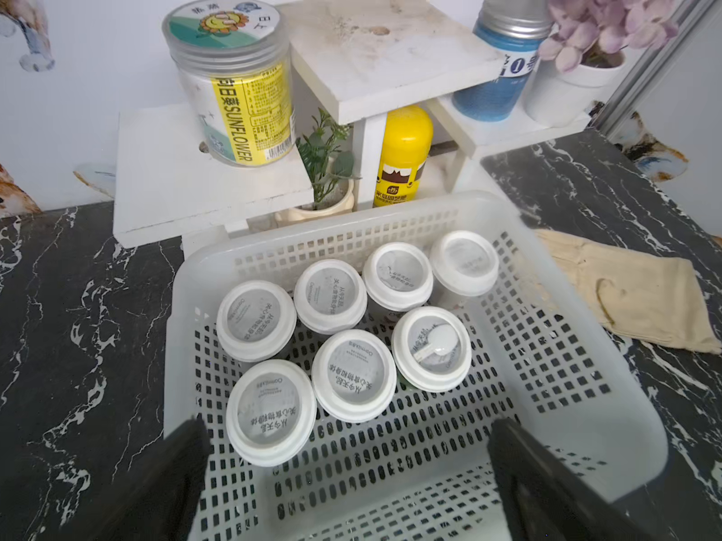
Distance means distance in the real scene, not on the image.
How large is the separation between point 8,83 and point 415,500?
1.902 ft

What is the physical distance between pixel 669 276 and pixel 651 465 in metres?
0.324

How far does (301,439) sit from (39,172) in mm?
488

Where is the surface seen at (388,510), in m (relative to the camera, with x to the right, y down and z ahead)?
(0.023, 0.196, 0.270)

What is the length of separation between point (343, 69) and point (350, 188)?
0.140 meters

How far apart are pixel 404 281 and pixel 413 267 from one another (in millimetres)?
18

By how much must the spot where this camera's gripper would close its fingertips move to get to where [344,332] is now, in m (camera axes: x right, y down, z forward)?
(-0.012, 0.002, 0.171)

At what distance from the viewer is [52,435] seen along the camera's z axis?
0.928ft

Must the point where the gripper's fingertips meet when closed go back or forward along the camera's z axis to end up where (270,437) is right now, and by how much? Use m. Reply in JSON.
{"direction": "forward", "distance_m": 0.134}

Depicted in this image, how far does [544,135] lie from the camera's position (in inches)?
12.57

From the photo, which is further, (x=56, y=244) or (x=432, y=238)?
(x=56, y=244)

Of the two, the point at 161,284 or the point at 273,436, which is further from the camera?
the point at 161,284

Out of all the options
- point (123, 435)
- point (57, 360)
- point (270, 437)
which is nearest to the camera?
point (270, 437)

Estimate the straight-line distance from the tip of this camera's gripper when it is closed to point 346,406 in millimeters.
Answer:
149

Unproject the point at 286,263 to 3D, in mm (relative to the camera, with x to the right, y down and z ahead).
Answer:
(-78, -7, 308)

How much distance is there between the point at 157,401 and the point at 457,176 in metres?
0.440

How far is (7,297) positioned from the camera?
34.5 centimetres

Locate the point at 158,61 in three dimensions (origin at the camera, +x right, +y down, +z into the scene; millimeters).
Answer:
(-234, -226, 336)

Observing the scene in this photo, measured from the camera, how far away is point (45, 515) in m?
0.255

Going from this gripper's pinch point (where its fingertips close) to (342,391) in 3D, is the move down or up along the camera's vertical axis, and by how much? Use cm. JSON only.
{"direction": "down", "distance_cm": 4.4}

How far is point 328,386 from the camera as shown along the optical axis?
0.243m

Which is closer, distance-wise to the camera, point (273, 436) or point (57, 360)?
point (273, 436)

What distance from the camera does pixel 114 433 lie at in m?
0.288

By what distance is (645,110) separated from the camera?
22.33 inches

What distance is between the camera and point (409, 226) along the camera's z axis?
324 mm

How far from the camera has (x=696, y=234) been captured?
483 mm

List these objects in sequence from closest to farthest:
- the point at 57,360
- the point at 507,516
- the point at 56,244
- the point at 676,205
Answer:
1. the point at 507,516
2. the point at 57,360
3. the point at 56,244
4. the point at 676,205
